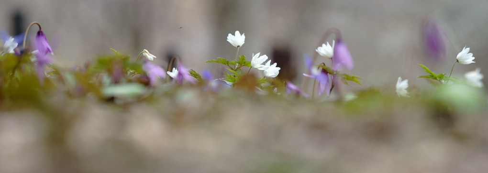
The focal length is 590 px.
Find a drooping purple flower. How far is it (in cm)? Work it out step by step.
Pixel: (41, 54)
Endpoints: (41, 30), (41, 83)
Apparent size = 83 - 30 = 53 px
True size: about 5.6 cm
Distance from the camera = focal length * true size / apparent size = 590 * 5.6 / 53 = 62.3 cm
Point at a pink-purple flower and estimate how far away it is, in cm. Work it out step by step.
Pixel: (318, 76)
Endpoints: (305, 56), (330, 94)
Apparent size = sqrt((330 - 305)^2 + (94 - 56)^2) = 45 px
True size: about 4.7 cm
Distance from the camera = focal length * true size / apparent size = 590 * 4.7 / 45 = 61.6 cm
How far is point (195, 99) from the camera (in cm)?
47.1
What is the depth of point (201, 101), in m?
0.466
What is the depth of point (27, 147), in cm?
41.7
